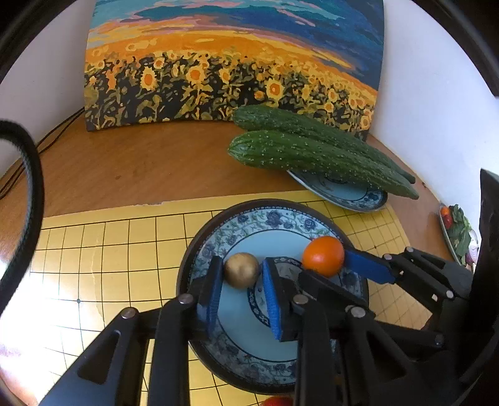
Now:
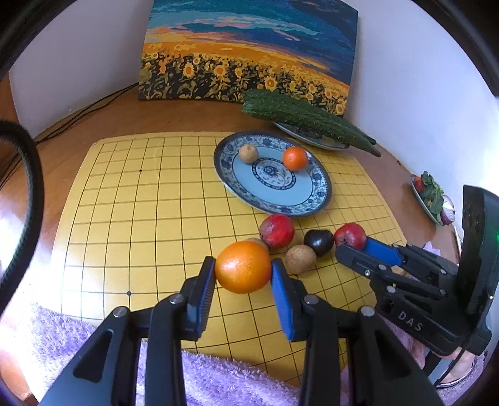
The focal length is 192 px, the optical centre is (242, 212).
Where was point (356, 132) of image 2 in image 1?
[400, 175]
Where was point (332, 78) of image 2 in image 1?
[358, 81]
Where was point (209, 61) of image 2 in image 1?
[179, 61]
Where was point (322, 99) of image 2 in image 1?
[345, 110]
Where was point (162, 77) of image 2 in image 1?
[113, 95]
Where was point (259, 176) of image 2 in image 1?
[259, 310]
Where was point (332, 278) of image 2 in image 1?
out of view
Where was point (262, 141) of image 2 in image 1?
[265, 217]
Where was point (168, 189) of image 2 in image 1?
hidden
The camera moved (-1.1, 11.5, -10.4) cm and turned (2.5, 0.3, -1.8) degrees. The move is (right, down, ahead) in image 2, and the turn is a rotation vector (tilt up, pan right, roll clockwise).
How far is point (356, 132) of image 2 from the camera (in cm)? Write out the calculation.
Same point in image 1: (400, 175)
Lens distortion: too large to triangulate
Depth by eye ≈ 29.1 cm
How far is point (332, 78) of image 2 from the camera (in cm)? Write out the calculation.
Same point in image 1: (358, 81)
Lens distortion: too large to triangulate
Depth by eye ≈ 34.8 cm
